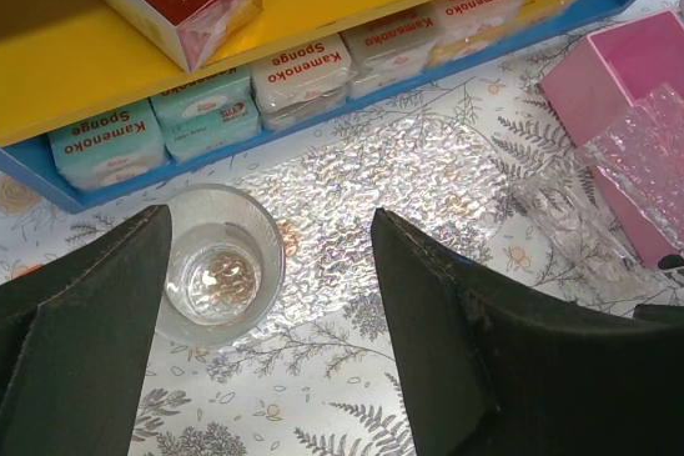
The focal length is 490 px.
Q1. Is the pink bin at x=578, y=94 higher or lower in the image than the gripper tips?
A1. higher

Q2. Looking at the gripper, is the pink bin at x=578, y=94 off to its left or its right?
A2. right

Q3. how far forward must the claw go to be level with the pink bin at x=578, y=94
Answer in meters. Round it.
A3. 0.20 m

